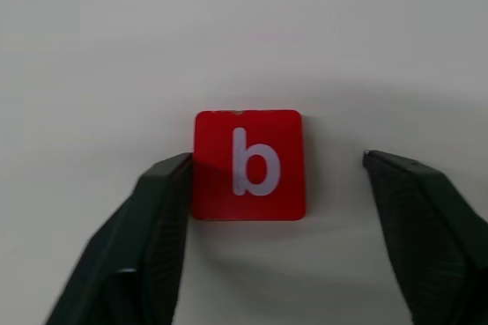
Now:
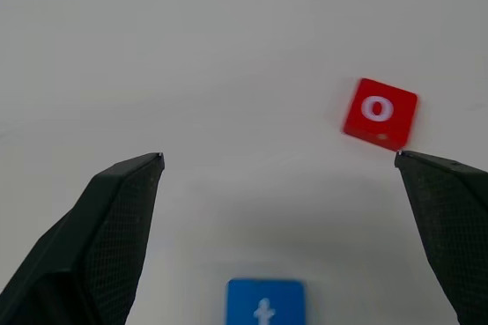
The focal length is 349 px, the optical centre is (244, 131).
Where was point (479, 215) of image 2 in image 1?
on the gripper
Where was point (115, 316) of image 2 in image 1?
on the gripper
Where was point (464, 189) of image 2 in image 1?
on the gripper
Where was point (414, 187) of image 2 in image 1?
on the gripper
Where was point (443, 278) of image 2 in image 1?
on the gripper
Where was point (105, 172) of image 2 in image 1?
on the gripper
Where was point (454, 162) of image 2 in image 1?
on the gripper
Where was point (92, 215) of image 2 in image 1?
on the gripper
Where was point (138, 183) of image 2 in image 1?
on the gripper
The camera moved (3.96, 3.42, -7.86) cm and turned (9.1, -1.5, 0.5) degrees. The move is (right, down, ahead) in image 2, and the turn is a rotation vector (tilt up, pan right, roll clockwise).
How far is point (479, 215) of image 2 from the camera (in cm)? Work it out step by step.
Same point in image 1: it moves with the camera, so can't triangulate
Depth ≈ 6.7 cm
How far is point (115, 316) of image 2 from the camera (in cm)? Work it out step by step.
Same point in image 1: it moves with the camera, so can't triangulate
Depth ≈ 6.7 cm
